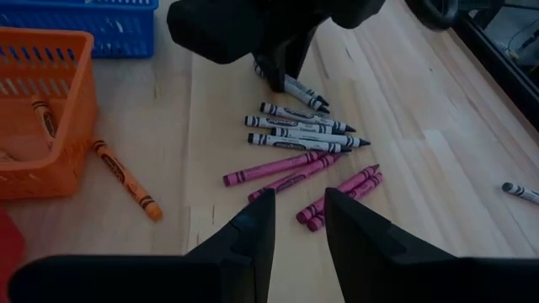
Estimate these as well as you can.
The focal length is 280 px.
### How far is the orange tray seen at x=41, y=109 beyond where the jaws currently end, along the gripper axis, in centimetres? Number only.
10.8

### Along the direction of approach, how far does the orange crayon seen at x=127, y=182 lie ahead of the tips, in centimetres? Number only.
7.4

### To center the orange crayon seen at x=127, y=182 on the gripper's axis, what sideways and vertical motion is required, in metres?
0.111 to the left; 0.030 down

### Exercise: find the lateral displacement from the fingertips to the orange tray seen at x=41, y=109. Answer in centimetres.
18.6 to the left

